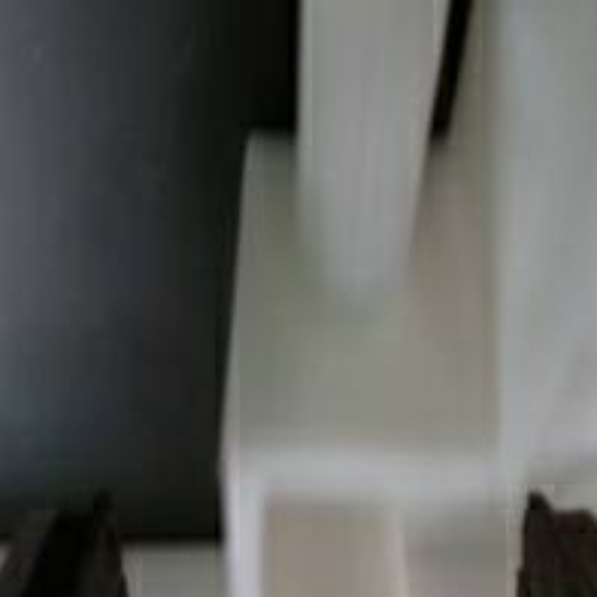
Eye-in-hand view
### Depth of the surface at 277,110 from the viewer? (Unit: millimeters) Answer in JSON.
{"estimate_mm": 75}

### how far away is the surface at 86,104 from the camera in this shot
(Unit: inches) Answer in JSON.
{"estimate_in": 3}

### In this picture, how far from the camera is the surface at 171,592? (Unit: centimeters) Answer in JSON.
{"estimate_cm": 13}

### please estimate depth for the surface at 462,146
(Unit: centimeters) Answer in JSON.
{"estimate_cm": 8}

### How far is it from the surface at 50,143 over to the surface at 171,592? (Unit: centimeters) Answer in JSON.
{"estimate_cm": 8}

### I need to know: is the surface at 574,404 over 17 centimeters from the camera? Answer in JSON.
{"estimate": false}

